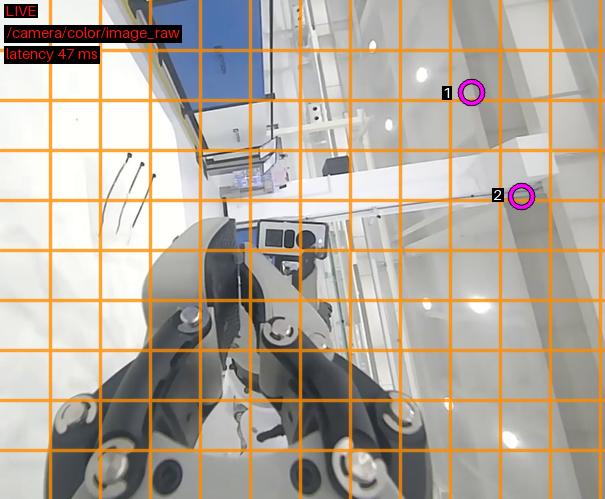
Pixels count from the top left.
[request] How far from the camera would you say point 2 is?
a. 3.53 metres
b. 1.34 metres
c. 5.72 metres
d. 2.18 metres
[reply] a
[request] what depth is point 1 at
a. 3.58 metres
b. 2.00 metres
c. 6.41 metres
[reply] a
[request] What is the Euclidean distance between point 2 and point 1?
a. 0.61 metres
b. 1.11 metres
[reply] b
